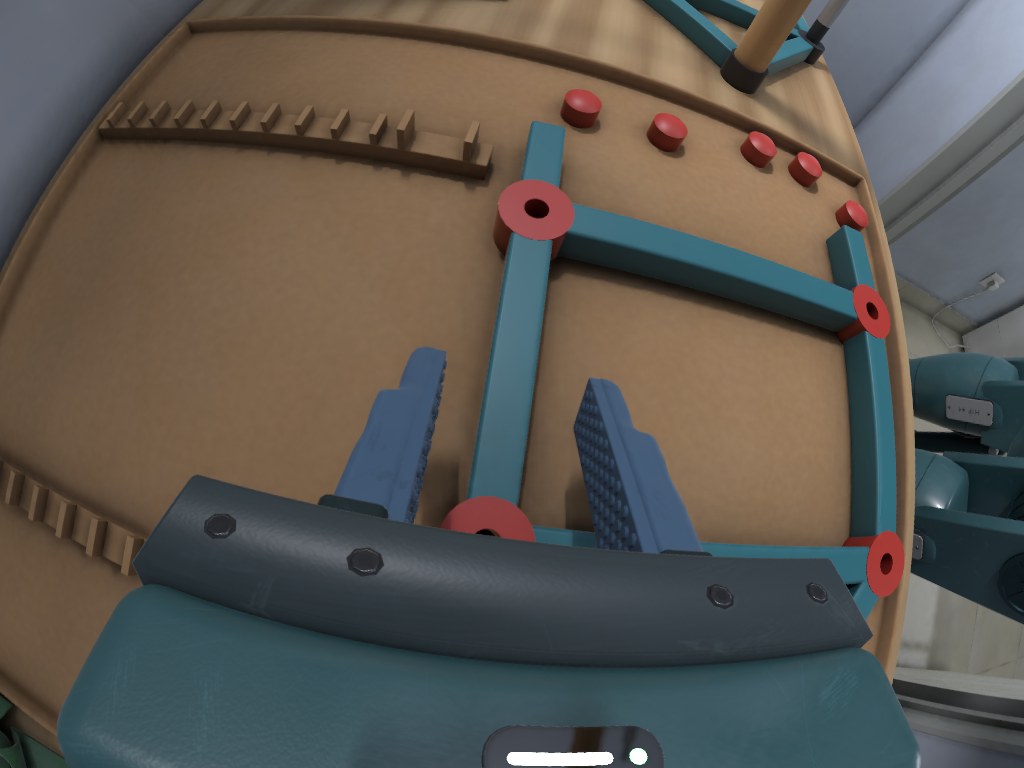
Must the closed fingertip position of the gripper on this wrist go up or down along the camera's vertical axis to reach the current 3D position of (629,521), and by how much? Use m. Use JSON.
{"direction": "down", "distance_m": 0.027}

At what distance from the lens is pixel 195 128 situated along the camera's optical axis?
204mm

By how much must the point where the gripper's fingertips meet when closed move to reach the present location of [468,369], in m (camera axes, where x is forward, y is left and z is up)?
(0.046, 0.018, 0.008)

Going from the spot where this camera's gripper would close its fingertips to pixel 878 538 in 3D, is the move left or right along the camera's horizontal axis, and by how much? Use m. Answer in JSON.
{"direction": "right", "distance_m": 0.181}

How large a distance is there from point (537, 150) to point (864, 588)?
26.5 cm

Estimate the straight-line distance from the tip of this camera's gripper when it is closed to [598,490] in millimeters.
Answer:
48

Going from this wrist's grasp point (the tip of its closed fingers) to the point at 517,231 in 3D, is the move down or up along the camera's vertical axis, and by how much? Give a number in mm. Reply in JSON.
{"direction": "up", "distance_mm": 66}

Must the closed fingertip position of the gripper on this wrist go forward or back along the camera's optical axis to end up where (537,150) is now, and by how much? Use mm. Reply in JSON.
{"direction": "forward", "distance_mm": 59}

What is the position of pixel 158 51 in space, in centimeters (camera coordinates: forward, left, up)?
(22.1, 25.7, 24.2)

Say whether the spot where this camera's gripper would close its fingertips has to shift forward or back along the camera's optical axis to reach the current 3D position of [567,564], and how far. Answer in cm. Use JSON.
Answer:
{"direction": "back", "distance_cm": 9.0}

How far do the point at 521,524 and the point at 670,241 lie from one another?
0.142 m

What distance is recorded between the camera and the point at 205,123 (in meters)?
0.200

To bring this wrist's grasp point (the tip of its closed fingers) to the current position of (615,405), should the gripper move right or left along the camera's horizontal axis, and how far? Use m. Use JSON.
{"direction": "right", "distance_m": 0.029}

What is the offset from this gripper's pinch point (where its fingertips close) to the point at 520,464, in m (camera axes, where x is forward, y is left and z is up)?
(0.016, -0.003, -0.026)

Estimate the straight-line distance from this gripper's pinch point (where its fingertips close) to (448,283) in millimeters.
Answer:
78

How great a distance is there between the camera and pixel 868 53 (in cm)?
65.4

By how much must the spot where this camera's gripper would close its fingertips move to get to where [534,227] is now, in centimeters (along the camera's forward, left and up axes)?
(4.5, -0.9, 6.9)

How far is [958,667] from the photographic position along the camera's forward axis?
999mm

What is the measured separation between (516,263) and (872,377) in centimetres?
19.7

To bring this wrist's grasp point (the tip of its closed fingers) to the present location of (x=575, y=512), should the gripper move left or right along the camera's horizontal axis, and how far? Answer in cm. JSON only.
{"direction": "right", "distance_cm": 2.5}
